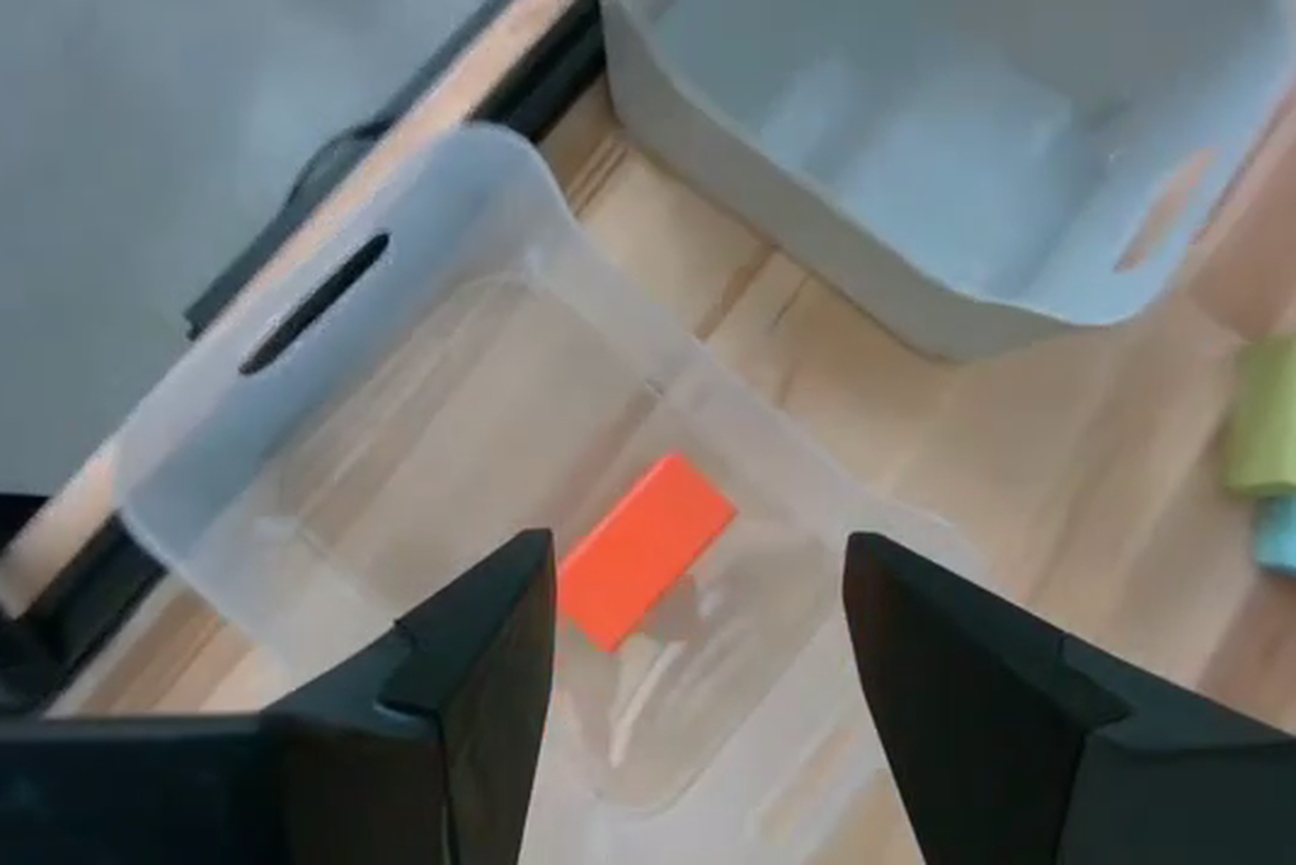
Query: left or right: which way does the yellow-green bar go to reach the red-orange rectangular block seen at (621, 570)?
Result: left
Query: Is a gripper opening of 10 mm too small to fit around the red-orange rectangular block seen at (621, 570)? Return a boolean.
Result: true
